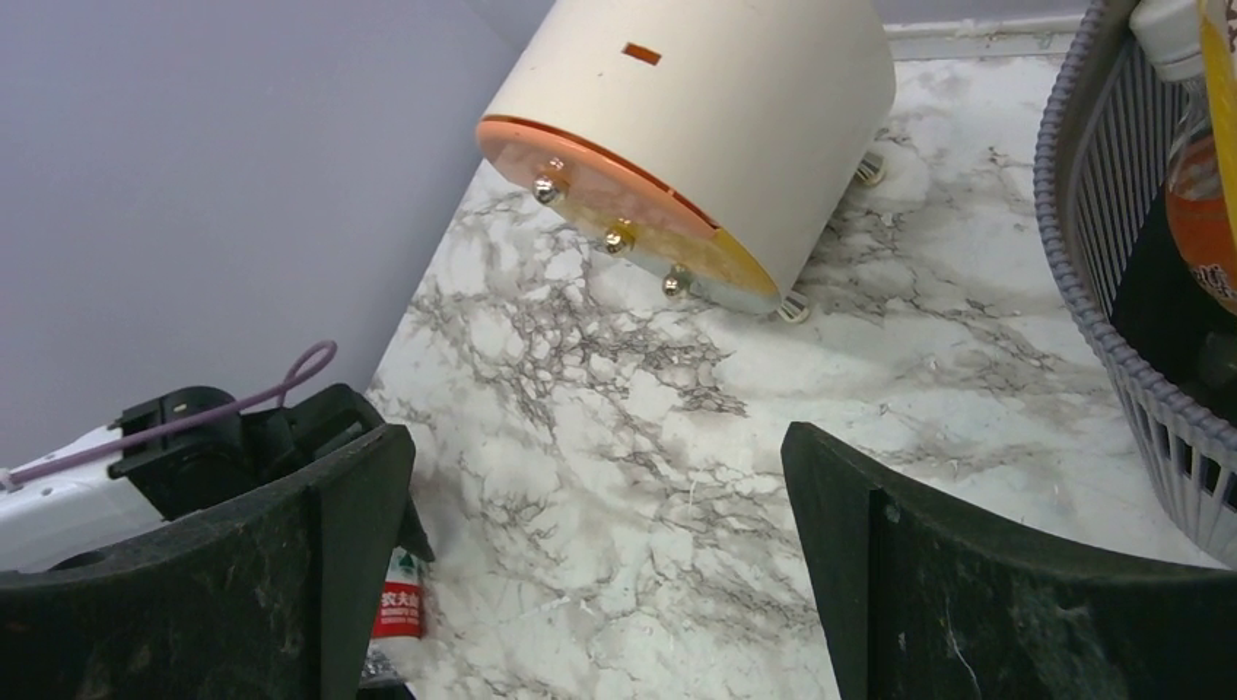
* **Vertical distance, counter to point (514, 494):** 0.0 cm
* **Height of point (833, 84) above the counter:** 14.8 cm
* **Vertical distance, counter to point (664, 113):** 22.7 cm
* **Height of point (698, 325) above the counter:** 0.0 cm
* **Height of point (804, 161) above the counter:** 13.7 cm
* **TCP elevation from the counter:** 32.9 cm
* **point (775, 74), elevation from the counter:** 18.9 cm
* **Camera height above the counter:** 44.0 cm
